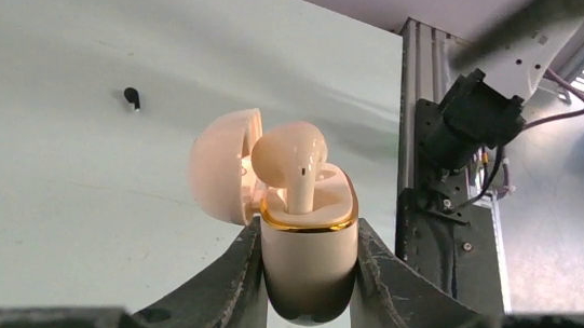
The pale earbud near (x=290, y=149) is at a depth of four inches.
